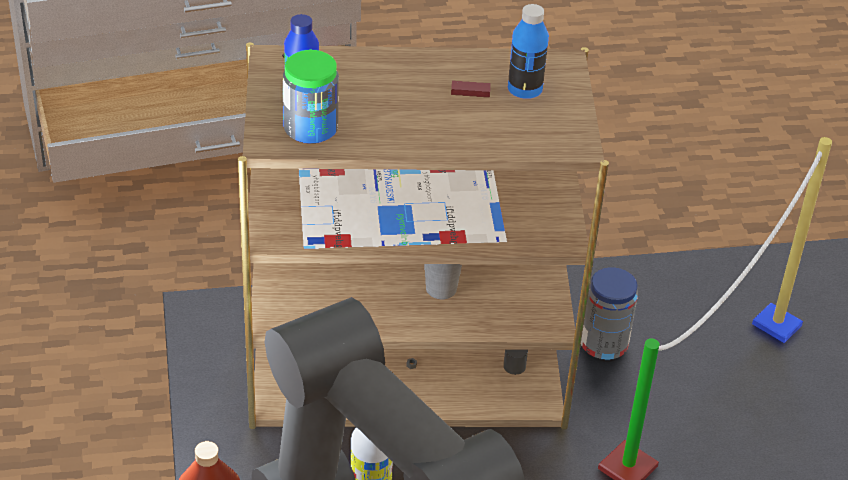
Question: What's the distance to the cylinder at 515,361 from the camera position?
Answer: Depth: 2.76 meters.

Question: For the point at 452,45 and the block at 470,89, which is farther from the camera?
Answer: I think the point at 452,45.

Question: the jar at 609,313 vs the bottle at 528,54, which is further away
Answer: The jar is the farther one.

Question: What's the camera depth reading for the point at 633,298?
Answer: Maybe 2.76 meters.

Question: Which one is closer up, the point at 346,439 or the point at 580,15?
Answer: That would be the point at 346,439.

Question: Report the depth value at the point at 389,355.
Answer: Roughly 2.80 meters.

